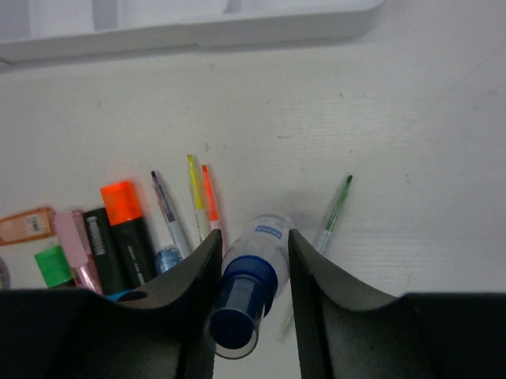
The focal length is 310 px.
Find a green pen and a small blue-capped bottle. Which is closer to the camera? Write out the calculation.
Green pen: at (336, 209), depth ~ 24.0 cm
Small blue-capped bottle: at (253, 268), depth ~ 11.5 cm
Comparison: 11.5 < 24.0
Closer to the camera: small blue-capped bottle
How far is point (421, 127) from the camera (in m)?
0.227
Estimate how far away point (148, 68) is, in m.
0.252
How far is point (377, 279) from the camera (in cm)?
24.1
